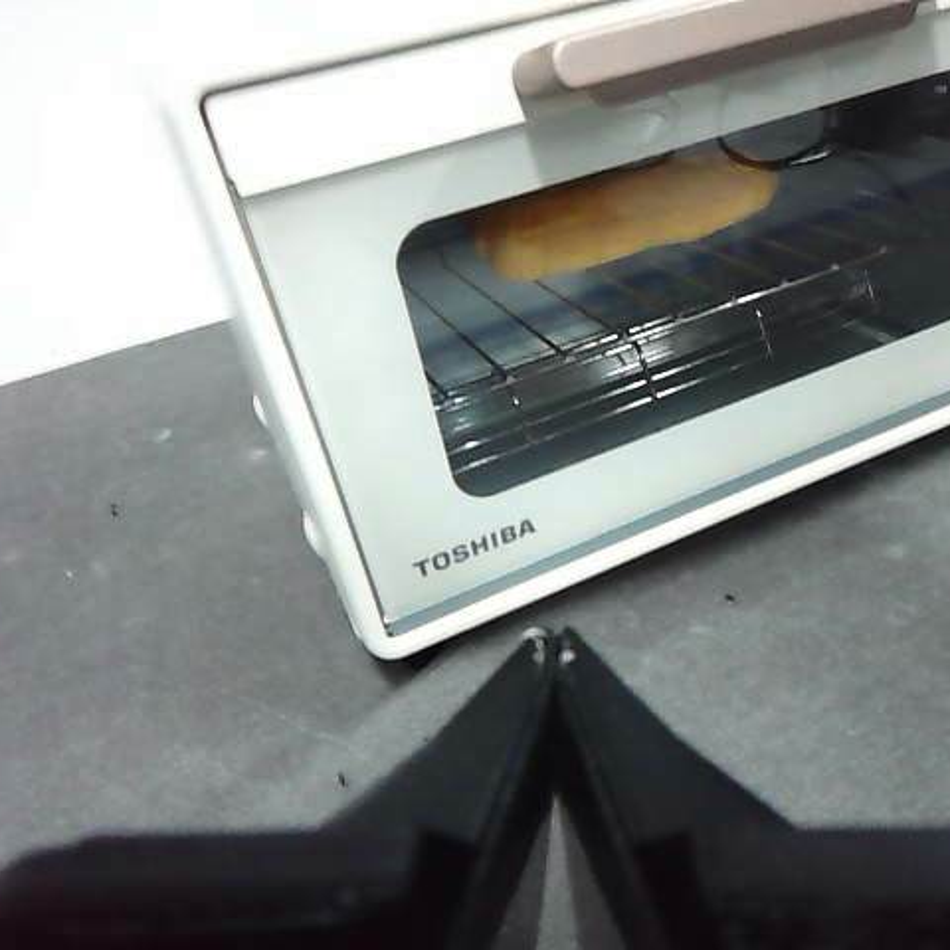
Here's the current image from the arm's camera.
In the gripper's frame, the bar handle at 727,40 sits relative to its pointing line, up or down, at 3.7 inches up.
The axial distance from the jaws to the bar handle at 727,40 is 5.2 inches.
Measured against the claw, the bar handle at 727,40 lies right.
